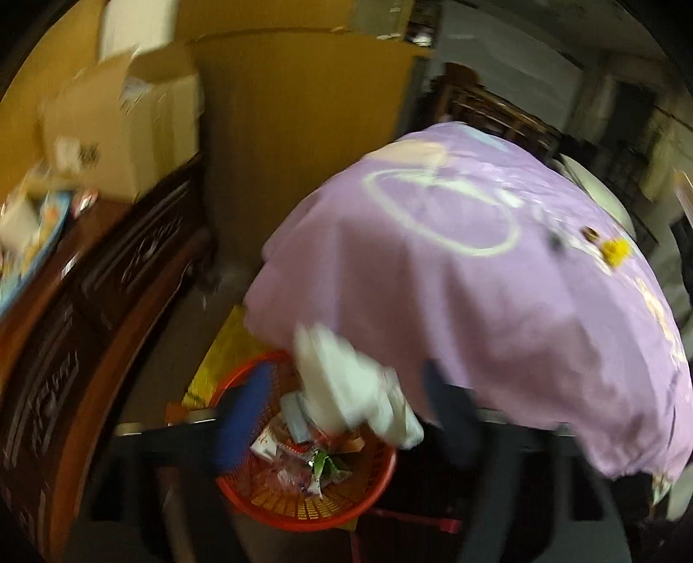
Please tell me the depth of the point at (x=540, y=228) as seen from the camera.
approx. 0.255m
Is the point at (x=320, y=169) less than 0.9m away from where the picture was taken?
yes
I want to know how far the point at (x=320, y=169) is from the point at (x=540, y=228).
approx. 0.409m
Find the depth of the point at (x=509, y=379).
approx. 0.187m
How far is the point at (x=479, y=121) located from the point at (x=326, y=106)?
approx. 1.028m
